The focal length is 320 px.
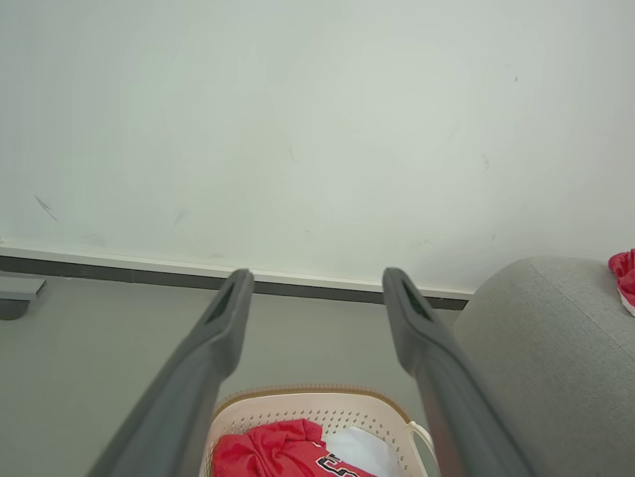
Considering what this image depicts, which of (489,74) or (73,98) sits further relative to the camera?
(489,74)

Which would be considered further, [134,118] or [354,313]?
[354,313]

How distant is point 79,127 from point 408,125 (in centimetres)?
62.6

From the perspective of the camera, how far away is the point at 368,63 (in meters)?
0.60

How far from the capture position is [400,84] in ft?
2.04

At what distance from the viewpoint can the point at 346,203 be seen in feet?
2.41

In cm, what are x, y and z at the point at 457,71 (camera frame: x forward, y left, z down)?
(62.5, -26.6, -31.8)

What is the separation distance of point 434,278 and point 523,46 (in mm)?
554

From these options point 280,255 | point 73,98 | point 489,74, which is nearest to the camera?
point 73,98

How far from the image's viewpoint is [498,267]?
2.991 feet

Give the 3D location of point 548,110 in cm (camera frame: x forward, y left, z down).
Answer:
(68.9, -48.8, -27.1)

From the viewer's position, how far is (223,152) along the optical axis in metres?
0.64

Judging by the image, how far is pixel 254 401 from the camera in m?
0.43

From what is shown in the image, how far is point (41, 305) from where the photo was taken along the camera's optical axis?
0.64m

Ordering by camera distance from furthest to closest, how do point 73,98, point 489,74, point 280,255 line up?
point 280,255, point 489,74, point 73,98

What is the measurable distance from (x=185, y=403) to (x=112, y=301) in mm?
771

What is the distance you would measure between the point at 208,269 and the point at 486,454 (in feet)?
2.51

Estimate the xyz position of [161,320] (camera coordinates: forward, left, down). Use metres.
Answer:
(0.682, 0.339, 0.180)

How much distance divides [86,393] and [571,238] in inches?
46.79

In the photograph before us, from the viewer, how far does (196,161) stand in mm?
639

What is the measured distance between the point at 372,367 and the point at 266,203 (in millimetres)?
437

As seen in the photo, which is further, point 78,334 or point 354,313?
point 354,313

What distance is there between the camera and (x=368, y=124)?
2.142ft
